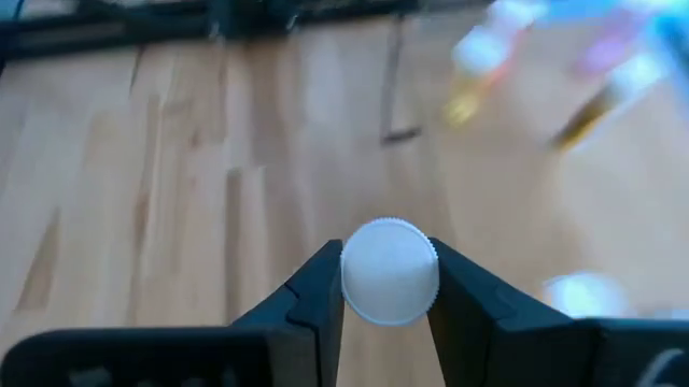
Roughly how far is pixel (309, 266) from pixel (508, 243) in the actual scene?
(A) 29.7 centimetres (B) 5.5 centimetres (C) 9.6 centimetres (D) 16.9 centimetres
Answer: D
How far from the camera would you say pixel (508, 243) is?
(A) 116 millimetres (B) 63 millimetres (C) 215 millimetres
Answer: C
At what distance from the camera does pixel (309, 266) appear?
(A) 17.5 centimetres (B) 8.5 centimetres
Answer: B
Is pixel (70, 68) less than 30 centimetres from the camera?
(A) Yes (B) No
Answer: B
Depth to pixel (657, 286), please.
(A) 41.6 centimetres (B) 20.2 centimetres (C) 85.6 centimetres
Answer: B
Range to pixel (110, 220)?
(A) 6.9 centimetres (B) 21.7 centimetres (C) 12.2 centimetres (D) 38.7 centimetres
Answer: D
